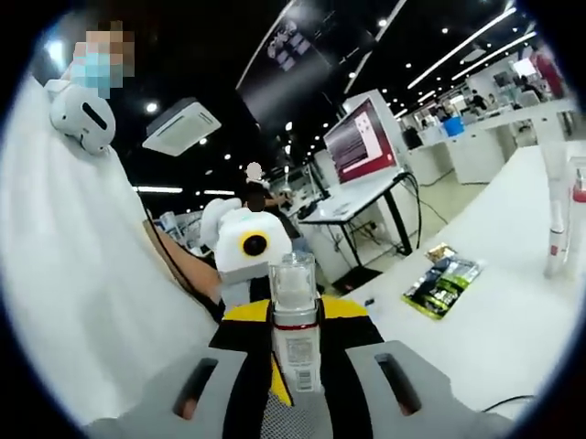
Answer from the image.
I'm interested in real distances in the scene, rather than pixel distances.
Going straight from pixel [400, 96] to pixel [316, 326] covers 19 ft.
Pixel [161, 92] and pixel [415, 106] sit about 18 ft from each other.
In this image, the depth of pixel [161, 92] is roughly 5 ft.
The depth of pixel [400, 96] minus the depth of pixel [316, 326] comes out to 13 ft.
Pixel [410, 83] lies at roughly 12 ft from the camera.
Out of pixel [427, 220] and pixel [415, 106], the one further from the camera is pixel [415, 106].
